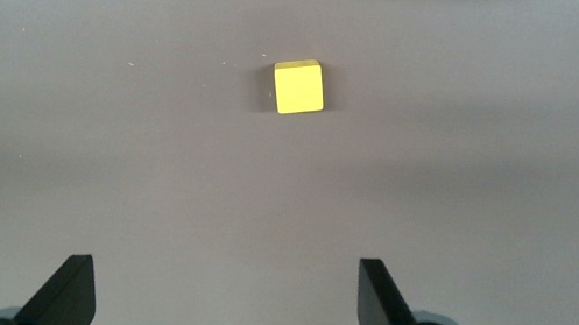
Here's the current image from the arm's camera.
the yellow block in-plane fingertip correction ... 5.2 centimeters right; 5.3 centimeters up
